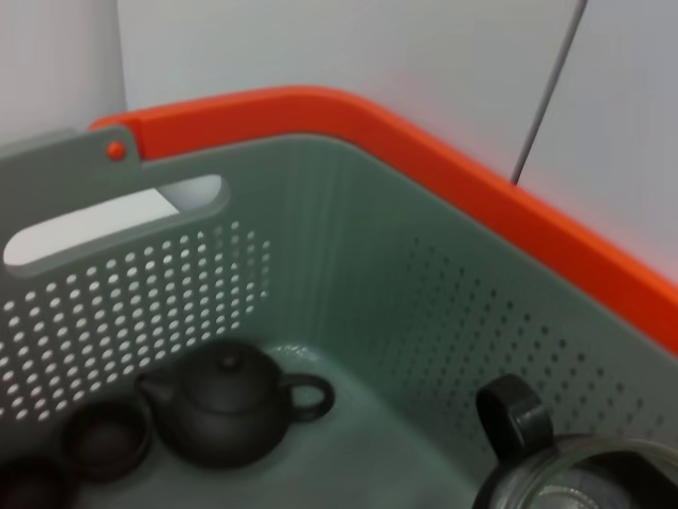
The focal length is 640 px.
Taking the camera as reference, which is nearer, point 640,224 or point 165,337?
point 640,224

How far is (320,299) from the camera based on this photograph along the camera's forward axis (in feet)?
1.425

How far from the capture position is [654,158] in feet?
0.834

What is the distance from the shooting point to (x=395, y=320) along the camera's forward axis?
39.2cm

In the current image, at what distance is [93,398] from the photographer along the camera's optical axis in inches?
14.89

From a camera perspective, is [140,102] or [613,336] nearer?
[613,336]

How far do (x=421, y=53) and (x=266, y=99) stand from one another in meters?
0.083

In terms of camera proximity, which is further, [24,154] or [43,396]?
[43,396]

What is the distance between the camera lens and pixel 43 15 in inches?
21.47

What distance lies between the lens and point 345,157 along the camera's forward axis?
0.360 metres

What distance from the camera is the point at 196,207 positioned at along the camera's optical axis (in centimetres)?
36.0

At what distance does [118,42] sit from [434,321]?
419 millimetres

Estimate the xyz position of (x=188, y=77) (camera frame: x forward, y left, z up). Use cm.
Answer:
(51.7, 12.6, 14.4)

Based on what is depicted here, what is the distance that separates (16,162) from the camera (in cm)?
27.2

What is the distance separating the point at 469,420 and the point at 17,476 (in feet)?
0.835

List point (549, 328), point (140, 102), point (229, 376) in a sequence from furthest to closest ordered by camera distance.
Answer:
point (140, 102)
point (229, 376)
point (549, 328)

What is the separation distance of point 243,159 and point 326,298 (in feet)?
0.412

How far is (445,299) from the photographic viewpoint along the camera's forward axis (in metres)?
0.354

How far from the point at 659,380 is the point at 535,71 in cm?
14.3

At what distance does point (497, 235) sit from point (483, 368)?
8.3cm

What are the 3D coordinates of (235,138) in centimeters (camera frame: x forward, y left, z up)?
(33.8, 5.8, 6.3)

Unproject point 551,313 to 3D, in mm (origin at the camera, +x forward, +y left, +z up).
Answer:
(306, -98, -26)

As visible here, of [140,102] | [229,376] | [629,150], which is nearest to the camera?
[629,150]
